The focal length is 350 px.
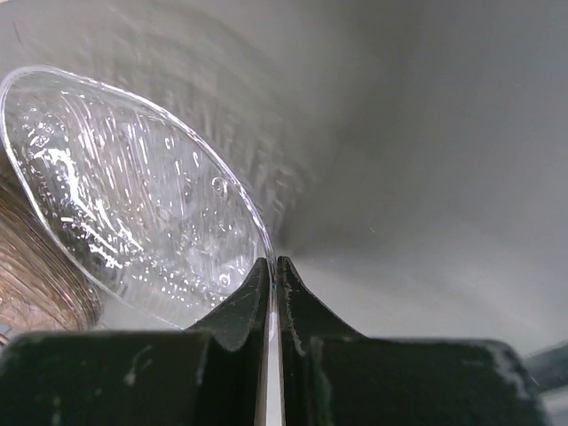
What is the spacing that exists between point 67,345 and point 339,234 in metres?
0.111

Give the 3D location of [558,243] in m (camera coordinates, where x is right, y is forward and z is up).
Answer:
(0.082, 0.102, -0.008)

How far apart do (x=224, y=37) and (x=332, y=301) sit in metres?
0.116

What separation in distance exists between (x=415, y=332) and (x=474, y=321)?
2.5 cm

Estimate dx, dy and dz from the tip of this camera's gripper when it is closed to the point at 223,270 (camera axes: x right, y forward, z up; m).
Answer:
(-0.025, 0.013, -0.005)

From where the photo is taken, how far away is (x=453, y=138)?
0.321 feet

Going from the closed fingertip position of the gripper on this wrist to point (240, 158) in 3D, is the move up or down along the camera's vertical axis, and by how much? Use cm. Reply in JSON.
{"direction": "up", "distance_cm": 4.2}

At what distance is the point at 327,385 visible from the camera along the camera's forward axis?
31 mm

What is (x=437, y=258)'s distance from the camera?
0.123 metres

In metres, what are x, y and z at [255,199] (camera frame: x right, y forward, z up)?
(-0.011, 0.139, 0.007)

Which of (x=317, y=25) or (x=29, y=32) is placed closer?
(x=317, y=25)

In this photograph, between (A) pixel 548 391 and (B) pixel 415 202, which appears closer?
(B) pixel 415 202

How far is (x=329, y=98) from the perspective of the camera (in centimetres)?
10.7

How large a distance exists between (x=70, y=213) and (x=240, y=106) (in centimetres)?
11.0

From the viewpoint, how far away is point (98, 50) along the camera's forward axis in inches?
5.25

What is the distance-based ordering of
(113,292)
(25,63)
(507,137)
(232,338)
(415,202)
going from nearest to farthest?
(232,338) < (507,137) < (415,202) < (25,63) < (113,292)

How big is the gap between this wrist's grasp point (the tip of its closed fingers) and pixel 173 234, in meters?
0.050

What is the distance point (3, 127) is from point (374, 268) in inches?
6.99

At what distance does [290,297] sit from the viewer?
0.097m

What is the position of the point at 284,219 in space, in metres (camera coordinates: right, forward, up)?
(0.000, 0.143, -0.002)

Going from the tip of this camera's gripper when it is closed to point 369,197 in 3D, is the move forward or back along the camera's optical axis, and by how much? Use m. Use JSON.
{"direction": "back", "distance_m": 0.029}

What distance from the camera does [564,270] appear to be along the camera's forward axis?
10.6 cm

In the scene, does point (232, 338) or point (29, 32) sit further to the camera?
point (29, 32)

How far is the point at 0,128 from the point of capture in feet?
0.521

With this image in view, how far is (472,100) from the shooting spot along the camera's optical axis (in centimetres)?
9.1

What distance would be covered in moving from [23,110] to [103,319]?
137mm

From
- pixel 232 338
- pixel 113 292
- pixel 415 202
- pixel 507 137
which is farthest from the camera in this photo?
pixel 113 292
